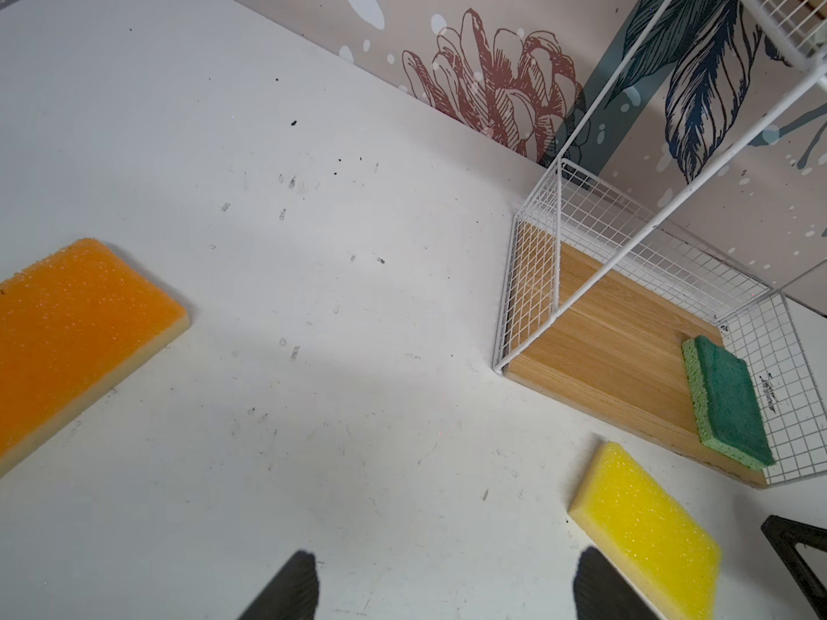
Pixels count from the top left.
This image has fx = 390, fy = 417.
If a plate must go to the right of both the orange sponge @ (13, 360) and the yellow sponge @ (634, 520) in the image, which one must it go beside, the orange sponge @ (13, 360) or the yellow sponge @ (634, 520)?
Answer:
the yellow sponge
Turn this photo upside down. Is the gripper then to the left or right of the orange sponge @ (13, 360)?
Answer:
left
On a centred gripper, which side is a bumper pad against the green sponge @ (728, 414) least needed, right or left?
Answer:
left
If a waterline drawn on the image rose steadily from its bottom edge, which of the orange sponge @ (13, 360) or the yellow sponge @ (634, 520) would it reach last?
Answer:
the orange sponge
